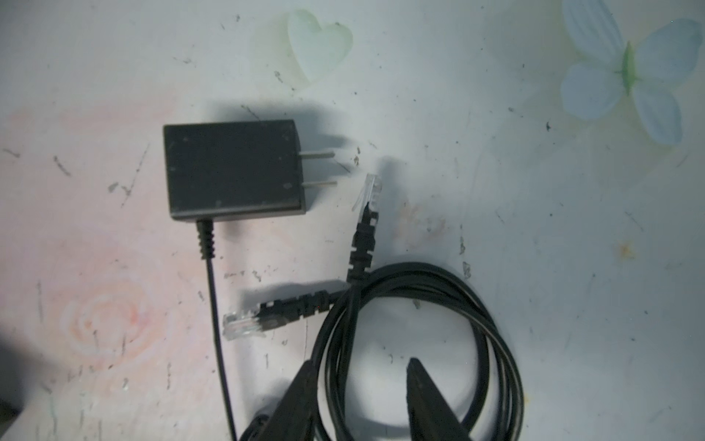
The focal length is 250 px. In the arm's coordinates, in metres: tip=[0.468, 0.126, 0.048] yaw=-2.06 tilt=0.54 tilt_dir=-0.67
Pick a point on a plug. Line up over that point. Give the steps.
Plug: pixel (233, 164)
Going straight down, the gripper lands at: (351, 351)
Offset right in the picture ≈ -0.048 m
Offset up in the picture ≈ 0.074 m
Picture right, in the arm's axes = (cos(yaw), sin(yaw)) = (cos(-2.06), sin(-2.06)) = (-0.470, -0.883)
Picture up, in the arm's axes = (-sin(yaw), cos(yaw)) = (0.883, -0.470)
Move = offset right · picture right + offset up · picture up = -0.048 · (-0.470, -0.883) + 0.074 · (0.883, -0.470) = (0.088, 0.008) m
Goal = tip + move = (0.468, 0.126) + (0.088, 0.008) = (0.556, 0.134) m
Length of the move = √(0.088² + 0.008²) = 0.088 m
Lined up to begin with (within 0.02 m)? 0.088 ≥ 0.02, so no
